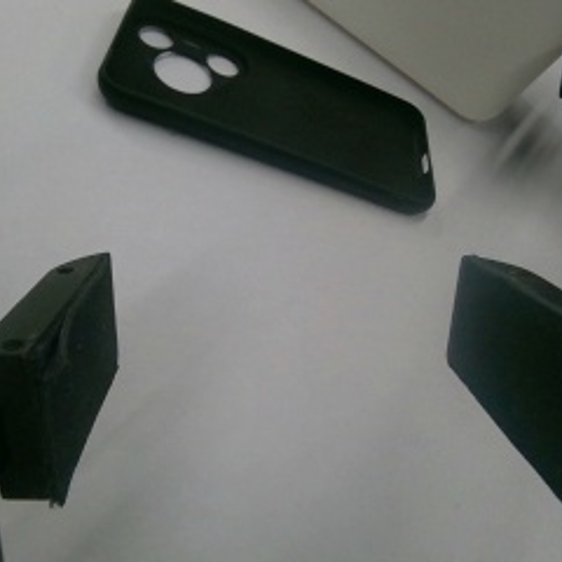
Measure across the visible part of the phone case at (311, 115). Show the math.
Physical size ≈ 16.9 cm
Opposite edges: (112, 43), (429, 158)
Size in pixels = √((429 - 112)² + (158 - 43)²) = 337 px
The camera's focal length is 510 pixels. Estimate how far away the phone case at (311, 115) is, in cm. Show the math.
Distance = focal length · physical size / size in pixels = 510 · 16.9 / 337 = 25.6 cm
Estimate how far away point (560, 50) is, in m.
0.260
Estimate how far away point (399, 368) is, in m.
0.197
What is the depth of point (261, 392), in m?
0.173
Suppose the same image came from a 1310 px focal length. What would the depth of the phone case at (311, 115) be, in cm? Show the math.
Distance = focal length · physical size / size in pixels = 1310 · 16.9 / 337 = 65.7 cm
